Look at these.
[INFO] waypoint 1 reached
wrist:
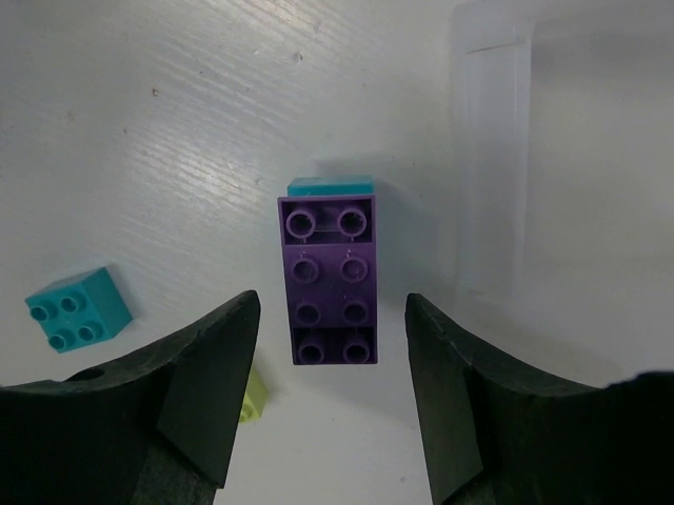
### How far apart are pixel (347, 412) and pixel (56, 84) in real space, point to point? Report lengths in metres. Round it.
0.21 meters

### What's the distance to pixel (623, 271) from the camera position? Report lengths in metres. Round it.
0.19 meters

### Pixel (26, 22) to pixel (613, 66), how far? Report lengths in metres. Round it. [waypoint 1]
0.23 meters

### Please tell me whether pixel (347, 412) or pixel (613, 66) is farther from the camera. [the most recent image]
pixel (347, 412)

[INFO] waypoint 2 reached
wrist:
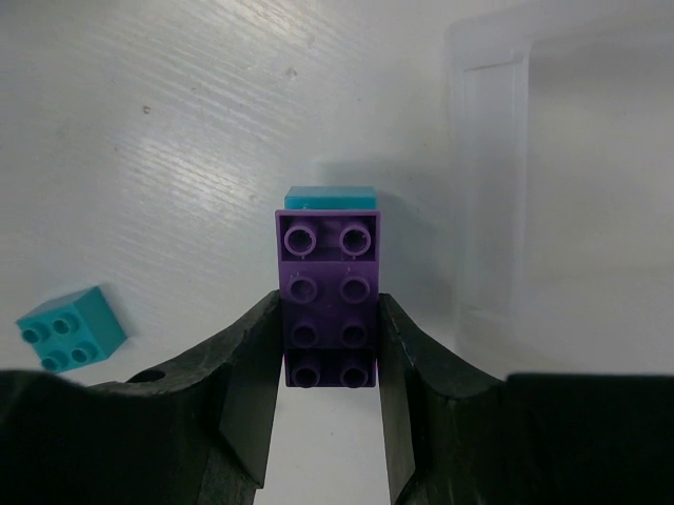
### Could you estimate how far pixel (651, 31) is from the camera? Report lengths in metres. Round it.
0.16 meters

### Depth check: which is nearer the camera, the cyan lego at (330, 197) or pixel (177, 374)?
pixel (177, 374)

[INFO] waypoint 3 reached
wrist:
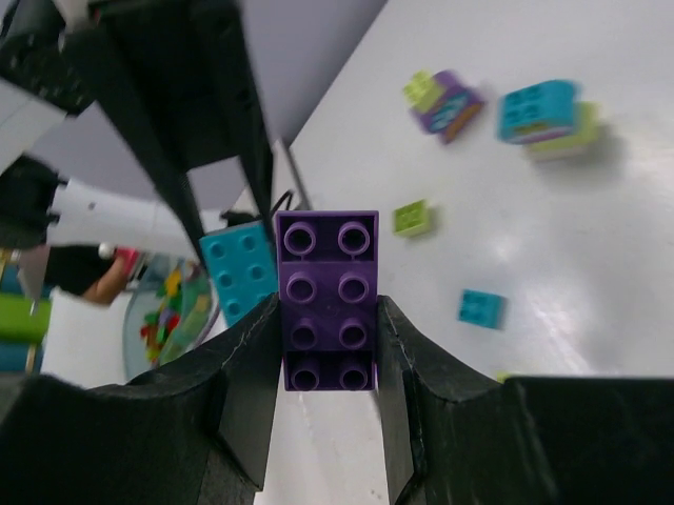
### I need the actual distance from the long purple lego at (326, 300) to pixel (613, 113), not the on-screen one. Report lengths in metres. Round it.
0.34 meters

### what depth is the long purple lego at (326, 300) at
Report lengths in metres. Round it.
0.14 meters

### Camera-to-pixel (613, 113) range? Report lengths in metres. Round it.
0.34 meters

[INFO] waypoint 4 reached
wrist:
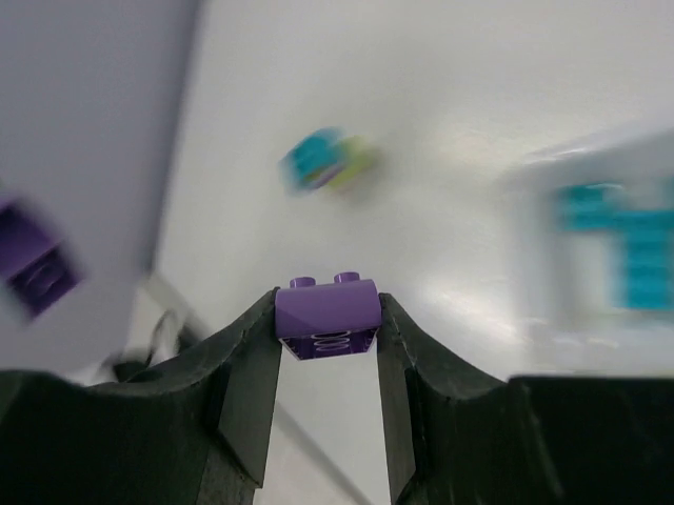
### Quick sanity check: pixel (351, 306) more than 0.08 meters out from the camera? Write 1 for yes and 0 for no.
1

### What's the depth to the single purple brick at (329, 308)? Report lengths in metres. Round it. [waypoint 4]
0.12 meters

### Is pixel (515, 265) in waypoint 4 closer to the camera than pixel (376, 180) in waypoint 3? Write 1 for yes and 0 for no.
1

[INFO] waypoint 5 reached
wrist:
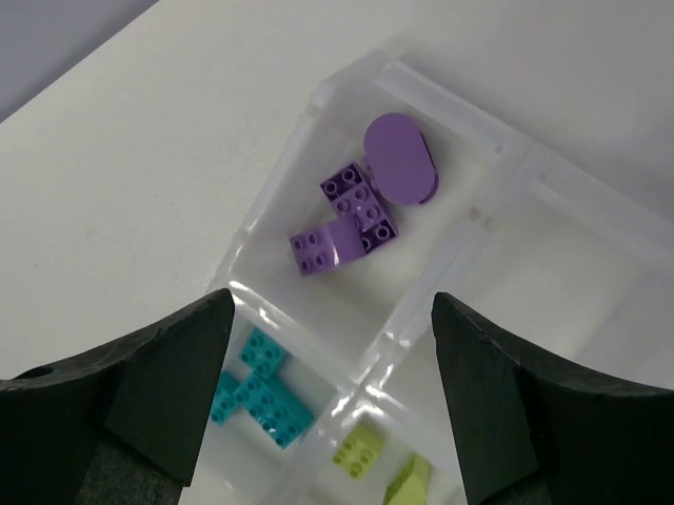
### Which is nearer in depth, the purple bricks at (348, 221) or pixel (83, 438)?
pixel (83, 438)

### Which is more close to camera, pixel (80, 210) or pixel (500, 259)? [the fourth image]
pixel (500, 259)

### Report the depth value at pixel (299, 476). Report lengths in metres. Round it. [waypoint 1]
0.24 meters

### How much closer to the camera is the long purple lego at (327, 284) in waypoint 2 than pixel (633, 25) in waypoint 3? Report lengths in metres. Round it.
0.21 meters

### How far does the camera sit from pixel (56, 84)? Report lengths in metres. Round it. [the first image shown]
0.17 meters

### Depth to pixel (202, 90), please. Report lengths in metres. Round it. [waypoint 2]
0.17 meters

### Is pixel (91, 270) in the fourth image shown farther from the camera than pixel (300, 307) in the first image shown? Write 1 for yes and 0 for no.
1

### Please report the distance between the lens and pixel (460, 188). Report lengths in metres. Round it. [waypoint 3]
0.45 meters

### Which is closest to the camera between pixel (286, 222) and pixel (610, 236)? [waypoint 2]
pixel (286, 222)

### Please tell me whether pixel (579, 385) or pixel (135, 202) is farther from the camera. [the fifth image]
pixel (135, 202)

